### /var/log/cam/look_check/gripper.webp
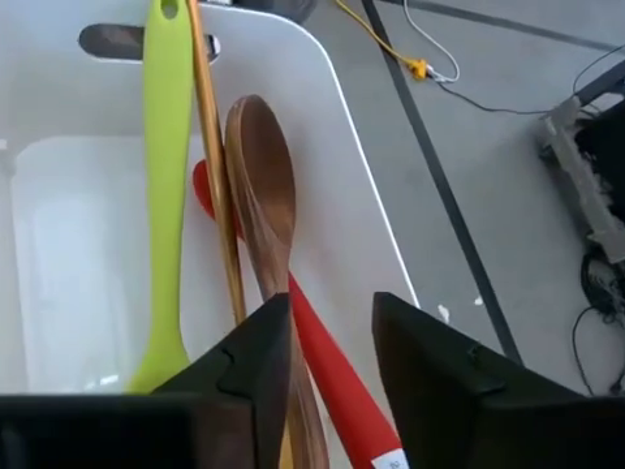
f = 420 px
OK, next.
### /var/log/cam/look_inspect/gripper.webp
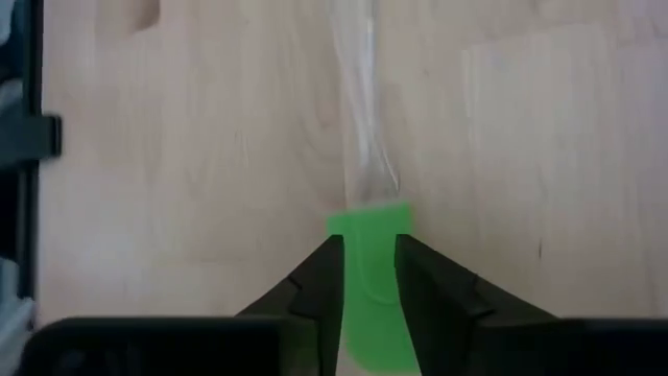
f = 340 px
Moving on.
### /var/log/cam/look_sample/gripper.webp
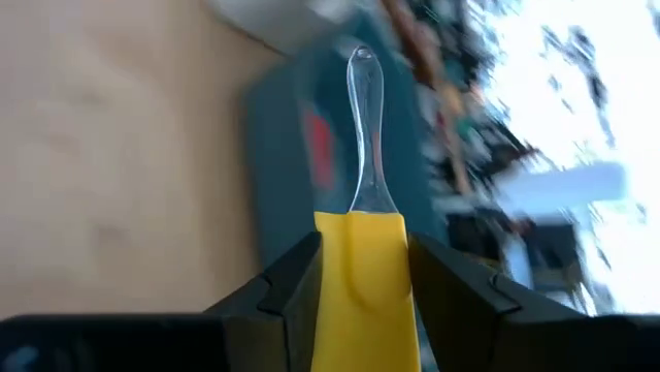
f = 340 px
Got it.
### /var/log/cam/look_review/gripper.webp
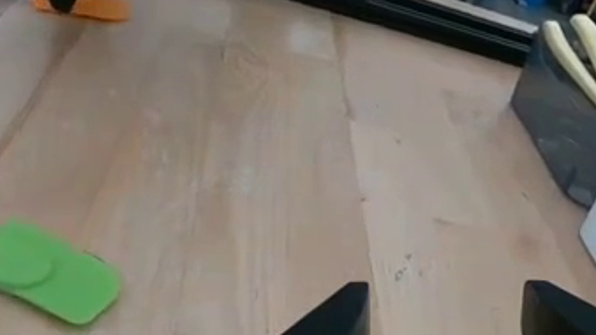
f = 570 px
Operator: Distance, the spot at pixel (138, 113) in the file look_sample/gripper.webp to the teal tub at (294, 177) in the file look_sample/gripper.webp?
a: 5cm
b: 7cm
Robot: b
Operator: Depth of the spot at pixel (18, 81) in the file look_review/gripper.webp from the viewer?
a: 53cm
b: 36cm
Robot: b
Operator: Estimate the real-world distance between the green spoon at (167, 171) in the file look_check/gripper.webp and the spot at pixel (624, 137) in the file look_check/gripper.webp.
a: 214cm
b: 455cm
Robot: a
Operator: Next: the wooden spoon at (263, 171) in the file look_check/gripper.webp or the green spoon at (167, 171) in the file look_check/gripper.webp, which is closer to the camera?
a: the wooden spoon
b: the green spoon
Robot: b
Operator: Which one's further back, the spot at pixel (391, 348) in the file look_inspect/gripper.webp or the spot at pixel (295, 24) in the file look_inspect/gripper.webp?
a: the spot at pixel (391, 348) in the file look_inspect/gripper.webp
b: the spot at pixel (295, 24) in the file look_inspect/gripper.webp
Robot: b
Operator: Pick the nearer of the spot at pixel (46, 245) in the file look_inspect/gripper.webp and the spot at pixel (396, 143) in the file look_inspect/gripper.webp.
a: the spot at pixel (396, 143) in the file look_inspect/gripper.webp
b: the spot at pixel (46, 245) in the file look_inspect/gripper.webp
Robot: a
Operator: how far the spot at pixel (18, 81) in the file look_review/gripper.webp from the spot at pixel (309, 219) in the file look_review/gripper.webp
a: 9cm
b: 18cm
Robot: b
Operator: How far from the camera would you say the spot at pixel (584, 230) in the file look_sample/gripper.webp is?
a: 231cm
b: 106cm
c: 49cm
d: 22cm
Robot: a
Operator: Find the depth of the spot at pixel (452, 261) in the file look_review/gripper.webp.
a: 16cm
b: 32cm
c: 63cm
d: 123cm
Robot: b
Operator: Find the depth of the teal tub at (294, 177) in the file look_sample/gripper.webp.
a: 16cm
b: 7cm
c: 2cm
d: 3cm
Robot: a
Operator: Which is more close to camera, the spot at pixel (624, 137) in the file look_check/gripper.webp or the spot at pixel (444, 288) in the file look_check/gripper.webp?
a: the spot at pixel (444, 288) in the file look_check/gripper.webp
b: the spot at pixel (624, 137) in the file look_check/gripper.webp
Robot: a
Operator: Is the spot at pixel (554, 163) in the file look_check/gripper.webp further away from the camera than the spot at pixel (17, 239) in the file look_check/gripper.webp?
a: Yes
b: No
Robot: a
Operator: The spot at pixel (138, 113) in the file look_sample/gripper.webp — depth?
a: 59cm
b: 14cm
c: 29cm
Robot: b
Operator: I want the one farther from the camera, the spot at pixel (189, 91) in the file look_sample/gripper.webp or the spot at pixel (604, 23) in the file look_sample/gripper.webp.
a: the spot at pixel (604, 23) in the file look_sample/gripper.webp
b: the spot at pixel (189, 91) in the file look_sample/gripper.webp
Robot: a
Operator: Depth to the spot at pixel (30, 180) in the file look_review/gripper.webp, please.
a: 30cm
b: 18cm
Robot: a
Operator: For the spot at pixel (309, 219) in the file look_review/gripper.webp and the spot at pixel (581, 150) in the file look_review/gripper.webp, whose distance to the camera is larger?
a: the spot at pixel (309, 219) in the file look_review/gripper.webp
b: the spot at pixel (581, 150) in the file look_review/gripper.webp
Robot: b
